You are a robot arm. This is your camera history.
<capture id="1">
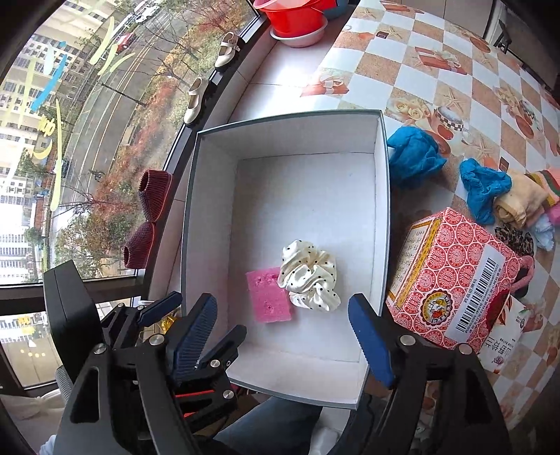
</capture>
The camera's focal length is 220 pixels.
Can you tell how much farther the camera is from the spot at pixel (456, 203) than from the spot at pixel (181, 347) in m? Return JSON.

{"value_m": 0.108}

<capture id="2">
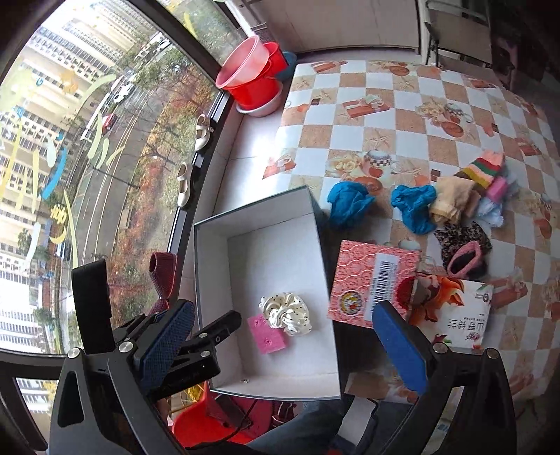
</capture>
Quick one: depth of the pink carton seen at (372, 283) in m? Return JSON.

{"value_m": 0.180}

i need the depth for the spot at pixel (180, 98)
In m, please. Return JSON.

{"value_m": 0.910}

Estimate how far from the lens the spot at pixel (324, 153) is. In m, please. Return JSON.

{"value_m": 0.342}

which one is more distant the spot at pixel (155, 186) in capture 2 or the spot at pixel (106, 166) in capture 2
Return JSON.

{"value": "spot at pixel (155, 186) in capture 2"}

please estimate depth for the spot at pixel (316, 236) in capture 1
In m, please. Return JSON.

{"value_m": 0.227}

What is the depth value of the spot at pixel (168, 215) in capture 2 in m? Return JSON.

{"value_m": 1.011}

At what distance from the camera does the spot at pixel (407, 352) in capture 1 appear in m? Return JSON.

{"value_m": 0.062}

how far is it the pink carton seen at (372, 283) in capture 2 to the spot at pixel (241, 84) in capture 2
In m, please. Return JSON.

{"value_m": 1.137}

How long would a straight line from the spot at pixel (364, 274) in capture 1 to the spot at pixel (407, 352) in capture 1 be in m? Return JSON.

{"value_m": 0.151}

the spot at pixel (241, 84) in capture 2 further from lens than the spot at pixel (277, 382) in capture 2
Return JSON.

{"value": true}

